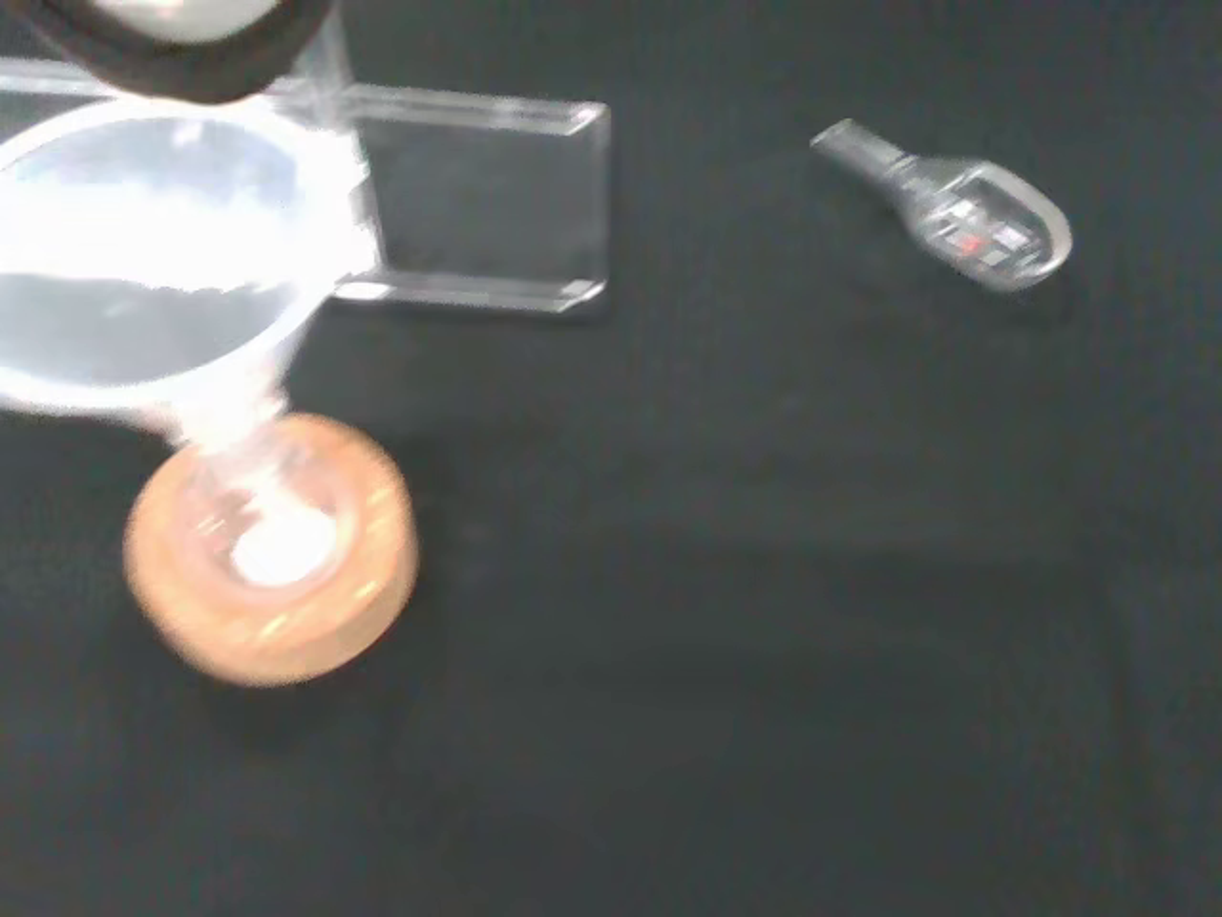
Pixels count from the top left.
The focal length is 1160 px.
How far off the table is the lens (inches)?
13.7 inches.
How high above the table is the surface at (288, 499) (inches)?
1.9 inches.
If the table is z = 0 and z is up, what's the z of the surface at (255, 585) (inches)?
1.2 inches.
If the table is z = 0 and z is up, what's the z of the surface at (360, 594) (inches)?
1.1 inches.
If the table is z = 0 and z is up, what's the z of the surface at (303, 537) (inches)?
1.3 inches.
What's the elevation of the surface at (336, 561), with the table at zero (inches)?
1.2 inches.
